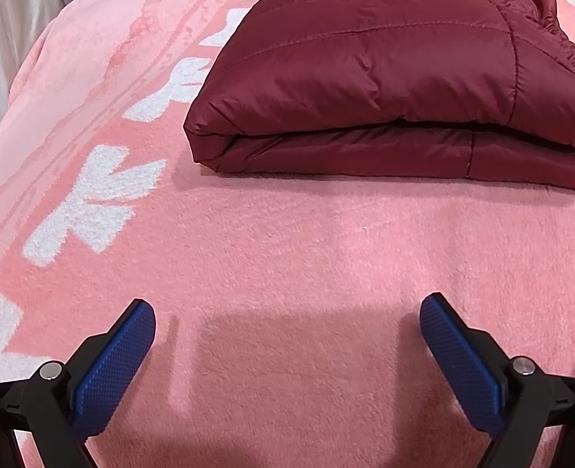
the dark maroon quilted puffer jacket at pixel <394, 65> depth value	12.3 centimetres
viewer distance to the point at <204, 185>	19.3 centimetres
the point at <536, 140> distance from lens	12.6 centimetres
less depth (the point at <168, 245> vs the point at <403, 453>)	the point at <403, 453>
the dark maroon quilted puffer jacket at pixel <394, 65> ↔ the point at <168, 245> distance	14.1 centimetres
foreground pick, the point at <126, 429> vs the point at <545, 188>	the point at <126, 429>
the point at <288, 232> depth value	16.1 centimetres
